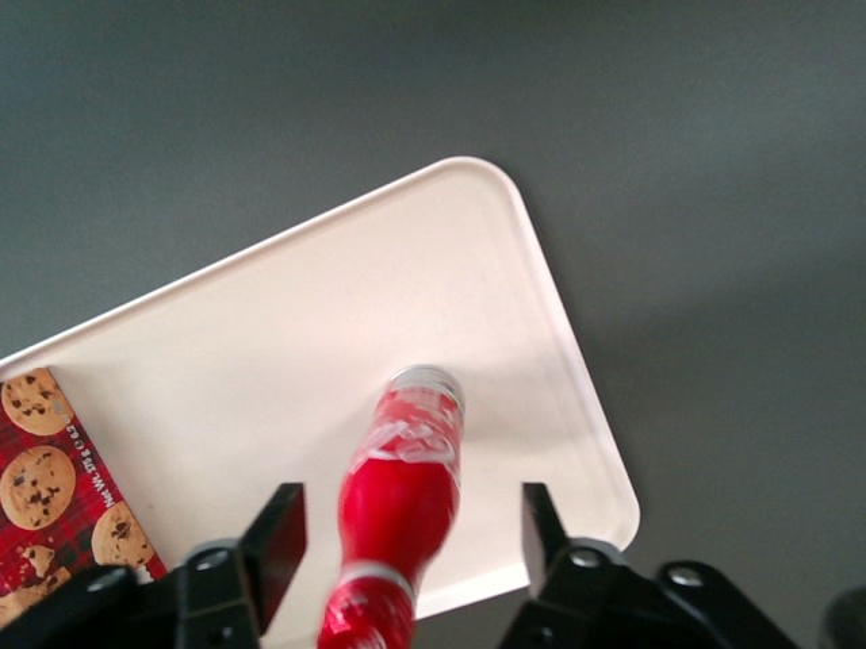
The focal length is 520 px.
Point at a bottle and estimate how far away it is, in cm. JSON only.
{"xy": [401, 483], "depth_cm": 17.2}
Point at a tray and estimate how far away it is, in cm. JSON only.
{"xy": [233, 384], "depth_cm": 32.5}
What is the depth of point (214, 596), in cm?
9.4
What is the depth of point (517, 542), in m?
0.334
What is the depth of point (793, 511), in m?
0.318
